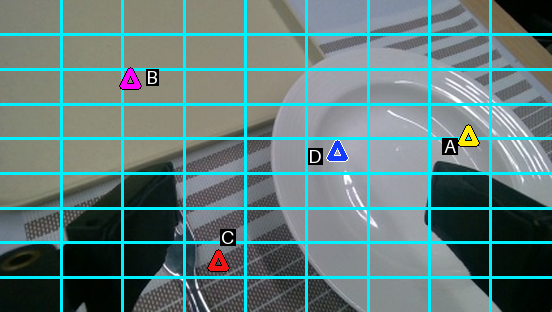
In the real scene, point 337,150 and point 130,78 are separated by 17.0 centimeters, point to point.
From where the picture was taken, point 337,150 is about 21.7 centimeters away.
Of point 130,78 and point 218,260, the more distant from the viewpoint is point 130,78.
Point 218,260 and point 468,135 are 21.6 centimeters apart.
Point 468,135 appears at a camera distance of 22.9 centimeters.
